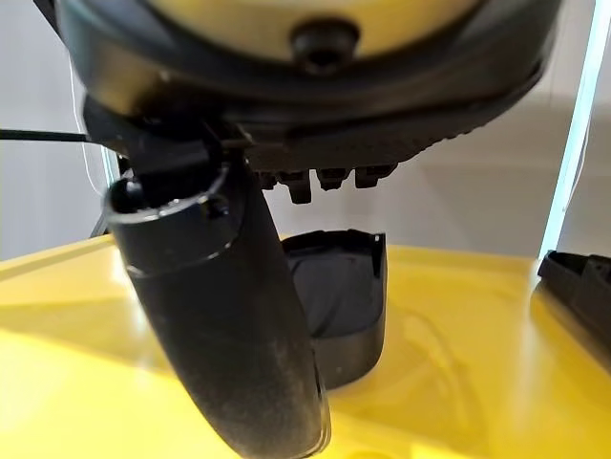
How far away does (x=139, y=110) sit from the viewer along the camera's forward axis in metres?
0.055

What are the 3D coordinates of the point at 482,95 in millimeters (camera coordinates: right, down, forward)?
(31, -25, 50)

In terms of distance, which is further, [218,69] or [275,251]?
[275,251]

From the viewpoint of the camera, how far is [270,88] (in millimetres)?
49

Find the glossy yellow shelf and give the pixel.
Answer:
[458, 382]

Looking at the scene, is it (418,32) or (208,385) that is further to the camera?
(208,385)

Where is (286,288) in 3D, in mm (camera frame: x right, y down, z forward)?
(-4, 12, 72)

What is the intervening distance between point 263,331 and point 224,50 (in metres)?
0.054

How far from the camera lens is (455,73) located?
47 millimetres

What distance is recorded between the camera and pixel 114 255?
1.494ft

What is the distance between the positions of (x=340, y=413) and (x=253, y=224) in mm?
162

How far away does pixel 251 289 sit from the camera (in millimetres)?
61

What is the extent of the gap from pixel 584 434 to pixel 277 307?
0.215 m

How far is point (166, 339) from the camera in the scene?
0.061 metres

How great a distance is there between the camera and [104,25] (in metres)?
0.044

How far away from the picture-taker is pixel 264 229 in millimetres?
64

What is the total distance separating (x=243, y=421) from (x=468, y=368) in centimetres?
20.5
